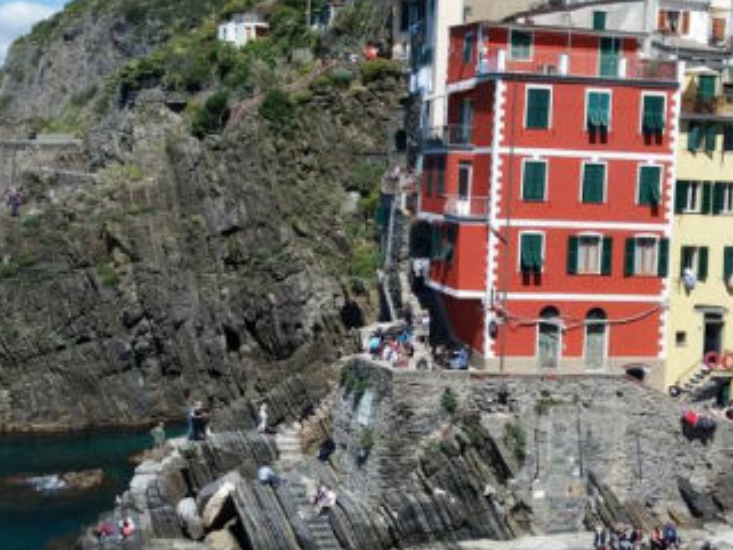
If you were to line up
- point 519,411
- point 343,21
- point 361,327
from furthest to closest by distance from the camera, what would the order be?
point 343,21
point 361,327
point 519,411

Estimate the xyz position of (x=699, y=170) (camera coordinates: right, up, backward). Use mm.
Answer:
(12437, 3915, -42237)

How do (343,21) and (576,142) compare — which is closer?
(576,142)

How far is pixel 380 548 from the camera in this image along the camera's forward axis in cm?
3738

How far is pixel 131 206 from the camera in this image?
59157mm

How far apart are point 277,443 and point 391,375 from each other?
7854 millimetres

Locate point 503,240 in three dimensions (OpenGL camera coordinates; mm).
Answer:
(4822, 1207, -40120)

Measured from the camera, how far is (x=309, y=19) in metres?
77.1

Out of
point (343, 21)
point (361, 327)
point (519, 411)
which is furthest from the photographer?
point (343, 21)

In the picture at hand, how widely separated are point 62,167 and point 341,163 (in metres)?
27.8

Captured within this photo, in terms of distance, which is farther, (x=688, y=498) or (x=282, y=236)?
(x=282, y=236)

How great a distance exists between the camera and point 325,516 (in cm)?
3783

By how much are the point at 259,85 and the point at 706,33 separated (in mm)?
26570

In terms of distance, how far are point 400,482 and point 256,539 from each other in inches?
202

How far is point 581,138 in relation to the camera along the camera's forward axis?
40324mm

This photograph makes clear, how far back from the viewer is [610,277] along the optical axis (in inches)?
1616

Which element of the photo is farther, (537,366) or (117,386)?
(117,386)

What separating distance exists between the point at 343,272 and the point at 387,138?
8045 millimetres

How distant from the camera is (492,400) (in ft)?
126

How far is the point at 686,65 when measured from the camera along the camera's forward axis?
44.6 meters

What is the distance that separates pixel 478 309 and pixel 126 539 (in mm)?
14282

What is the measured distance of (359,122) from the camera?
59.6m

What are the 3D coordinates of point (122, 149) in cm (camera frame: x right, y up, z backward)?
(-1486, 765, -6979)
